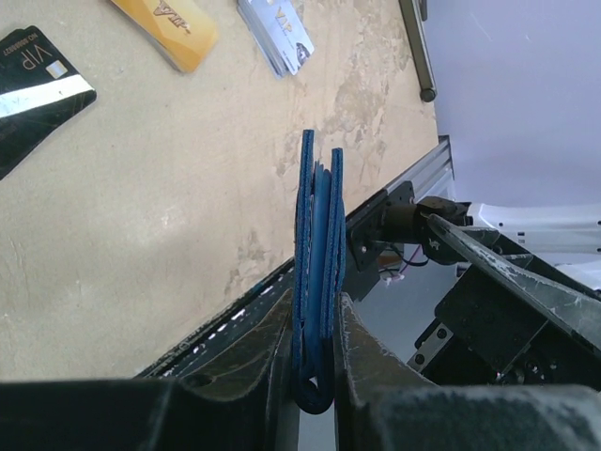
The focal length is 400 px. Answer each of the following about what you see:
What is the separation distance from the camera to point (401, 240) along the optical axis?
60.8cm

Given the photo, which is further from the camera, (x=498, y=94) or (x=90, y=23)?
(x=498, y=94)

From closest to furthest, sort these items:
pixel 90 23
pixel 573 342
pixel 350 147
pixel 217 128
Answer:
1. pixel 573 342
2. pixel 90 23
3. pixel 217 128
4. pixel 350 147

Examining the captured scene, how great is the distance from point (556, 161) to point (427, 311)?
373 millimetres

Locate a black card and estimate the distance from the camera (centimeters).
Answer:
(10, 99), 27.7 centimeters

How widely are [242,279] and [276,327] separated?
1.150 ft

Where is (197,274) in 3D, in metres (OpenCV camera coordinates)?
(-0.099, 0.048, 0.403)

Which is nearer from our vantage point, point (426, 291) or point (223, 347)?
point (223, 347)

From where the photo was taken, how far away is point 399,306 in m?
0.70

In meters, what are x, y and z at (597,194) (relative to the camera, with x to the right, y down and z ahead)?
(0.536, -0.057, 0.674)

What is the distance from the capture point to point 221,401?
0.04 meters

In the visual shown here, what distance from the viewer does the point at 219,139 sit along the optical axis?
0.41 meters

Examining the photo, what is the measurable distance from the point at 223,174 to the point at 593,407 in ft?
1.33

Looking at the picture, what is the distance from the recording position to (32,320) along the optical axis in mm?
304

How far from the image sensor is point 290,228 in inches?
19.54

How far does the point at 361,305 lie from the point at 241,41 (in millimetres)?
392

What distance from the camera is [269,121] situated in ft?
1.51

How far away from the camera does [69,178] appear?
0.32 metres
